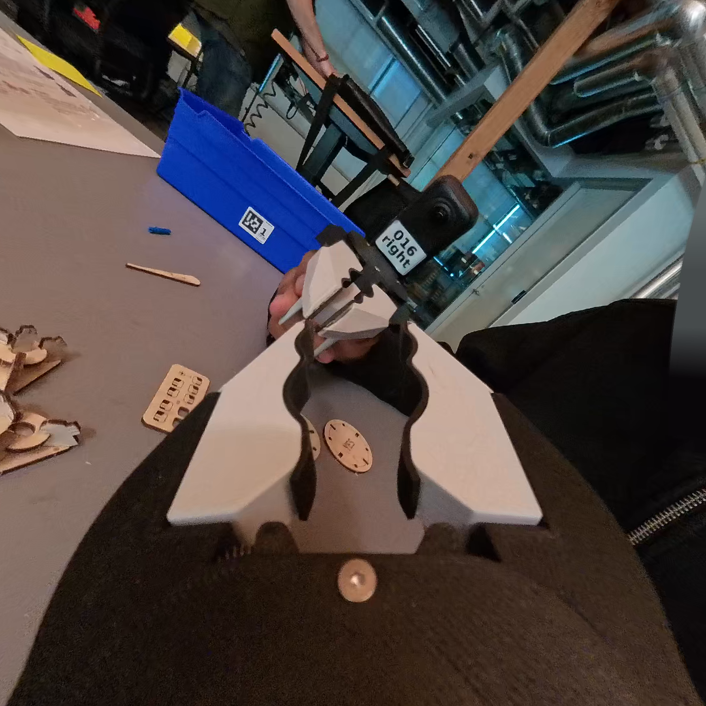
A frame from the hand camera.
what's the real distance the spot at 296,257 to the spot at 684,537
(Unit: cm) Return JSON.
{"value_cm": 46.1}
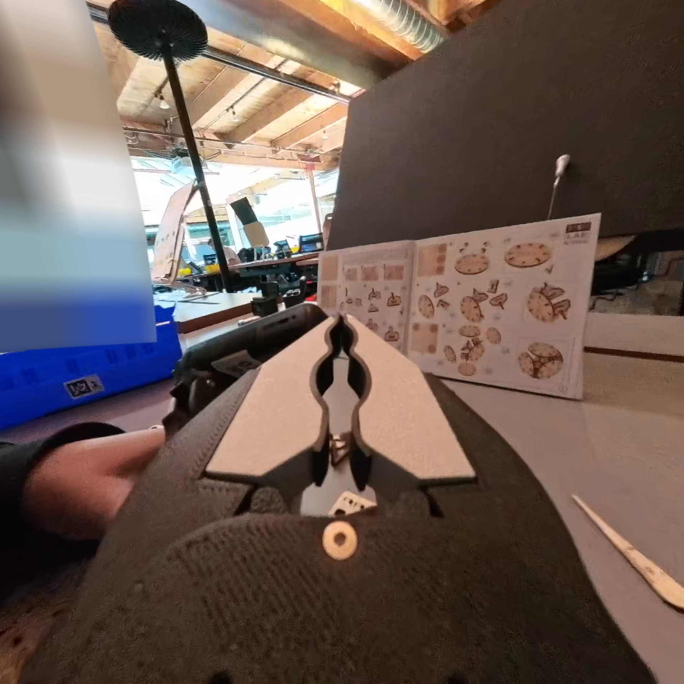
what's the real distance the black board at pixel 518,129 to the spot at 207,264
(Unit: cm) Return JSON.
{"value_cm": 512.5}
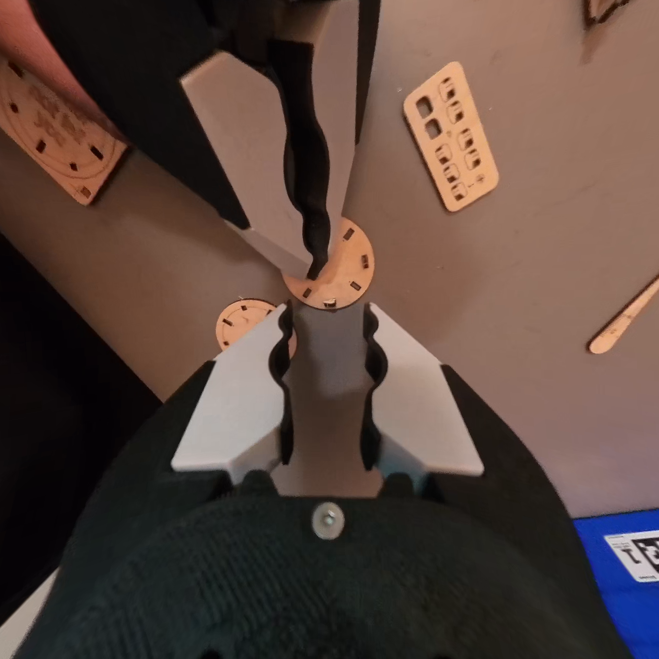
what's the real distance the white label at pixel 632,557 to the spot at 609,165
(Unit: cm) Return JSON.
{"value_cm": 27.6}
